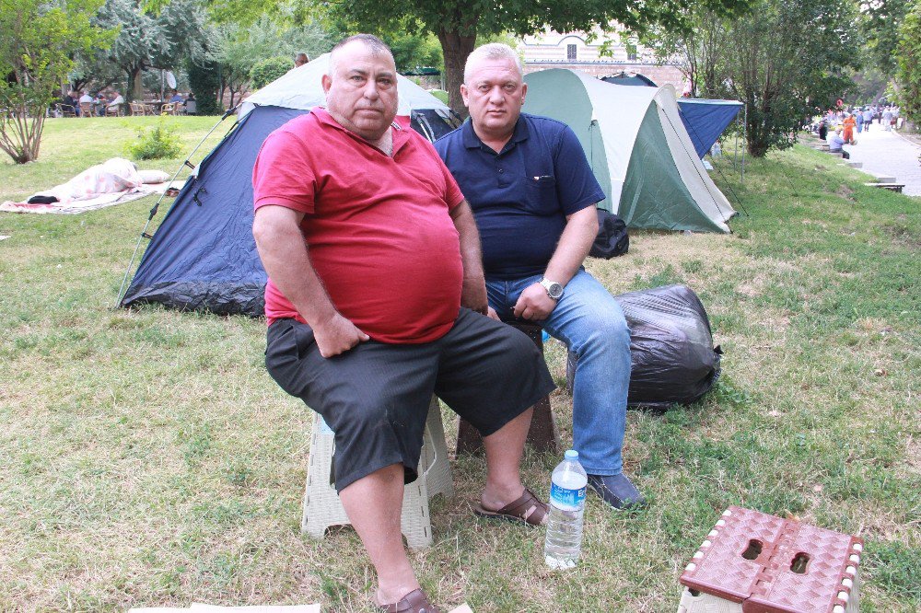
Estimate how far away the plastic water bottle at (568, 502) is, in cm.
233.6
